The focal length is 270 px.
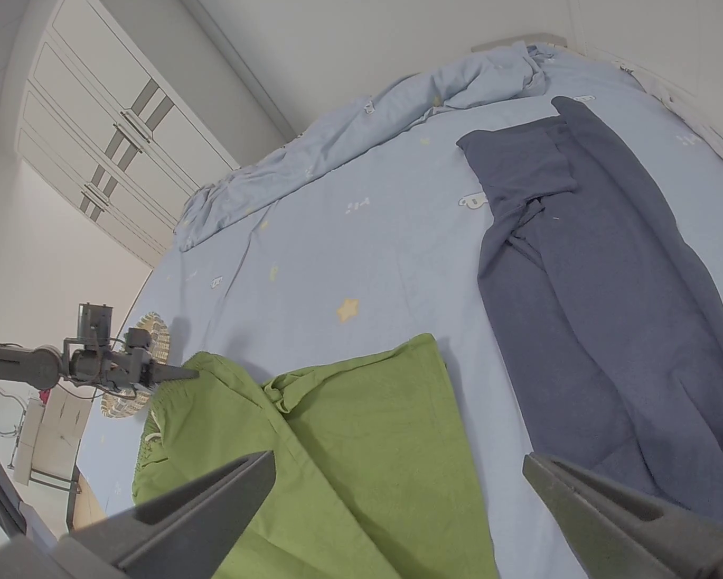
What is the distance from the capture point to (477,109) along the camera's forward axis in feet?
1.810

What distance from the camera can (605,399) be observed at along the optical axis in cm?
14.7

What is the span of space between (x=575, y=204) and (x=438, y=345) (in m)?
0.241

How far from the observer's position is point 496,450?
17.9 cm

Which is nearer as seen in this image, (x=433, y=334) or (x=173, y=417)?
(x=433, y=334)

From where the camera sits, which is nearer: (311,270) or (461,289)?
(461,289)

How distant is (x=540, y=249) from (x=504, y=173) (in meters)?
0.148

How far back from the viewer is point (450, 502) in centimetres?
16.8

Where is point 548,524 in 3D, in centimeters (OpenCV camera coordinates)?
(13.3, 16.8, 12.5)

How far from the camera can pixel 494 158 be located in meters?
0.369

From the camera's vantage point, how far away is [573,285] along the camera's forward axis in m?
0.214

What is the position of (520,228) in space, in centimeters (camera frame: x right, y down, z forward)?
(18.4, -7.6, 28.7)

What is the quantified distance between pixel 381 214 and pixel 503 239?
21.9 centimetres

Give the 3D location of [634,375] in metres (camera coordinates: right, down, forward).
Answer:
(0.195, 0.056, 0.131)

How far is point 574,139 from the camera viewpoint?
33.4cm

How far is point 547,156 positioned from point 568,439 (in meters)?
0.374

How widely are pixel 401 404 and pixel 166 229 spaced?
7.013ft

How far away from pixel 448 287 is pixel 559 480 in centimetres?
25.7

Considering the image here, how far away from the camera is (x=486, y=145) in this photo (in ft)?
1.287

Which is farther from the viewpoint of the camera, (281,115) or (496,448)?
(281,115)

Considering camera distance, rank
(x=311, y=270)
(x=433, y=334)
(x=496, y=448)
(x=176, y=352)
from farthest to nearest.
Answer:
(x=176, y=352), (x=311, y=270), (x=433, y=334), (x=496, y=448)

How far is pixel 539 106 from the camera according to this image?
45.2 centimetres

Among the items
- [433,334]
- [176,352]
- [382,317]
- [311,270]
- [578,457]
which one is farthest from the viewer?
[176,352]
